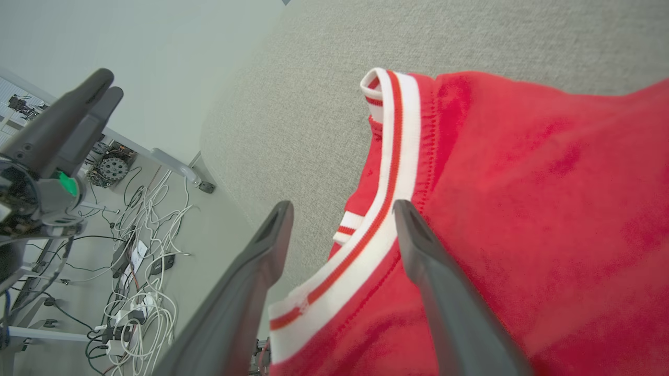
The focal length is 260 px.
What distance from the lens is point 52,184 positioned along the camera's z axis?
0.511ft

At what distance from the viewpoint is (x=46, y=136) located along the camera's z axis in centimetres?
13.7
